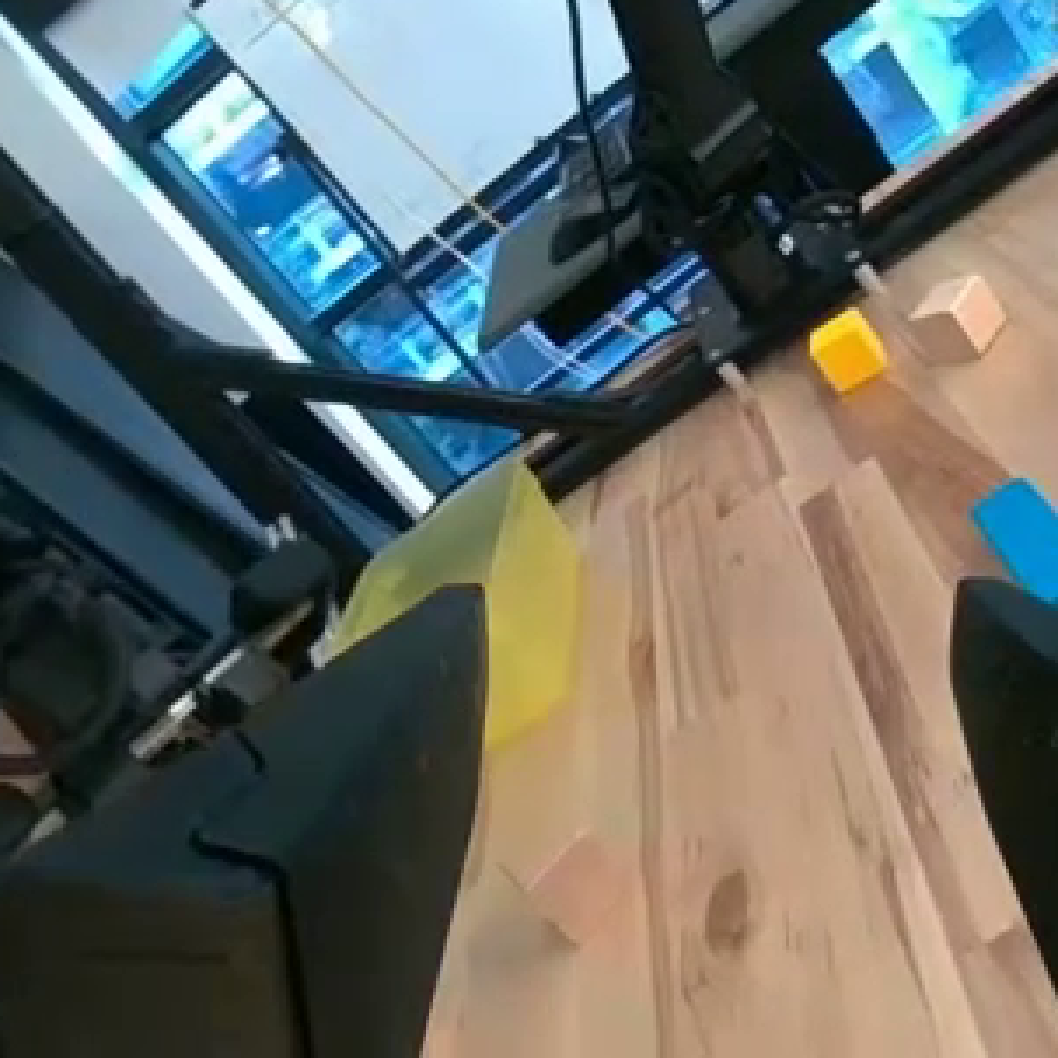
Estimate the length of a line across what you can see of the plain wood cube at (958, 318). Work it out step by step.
Real span ~ 4.4 cm
Opposite edges: (923, 354), (987, 290)
Span in pixels = sqrt((987 - 923)**2 + (354 - 290)**2) = 91 px
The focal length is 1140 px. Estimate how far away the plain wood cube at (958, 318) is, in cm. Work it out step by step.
Distance from the camera = focal length * real span / span in pixels = 1140 * 4.4 / 91 = 55.1 cm
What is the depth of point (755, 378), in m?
0.727
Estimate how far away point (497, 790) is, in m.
0.515
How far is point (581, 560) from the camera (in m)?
0.674
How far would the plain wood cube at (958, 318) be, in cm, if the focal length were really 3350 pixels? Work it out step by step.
Distance from the camera = focal length * real span / span in pixels = 3350 * 4.4 / 91 = 162.0 cm
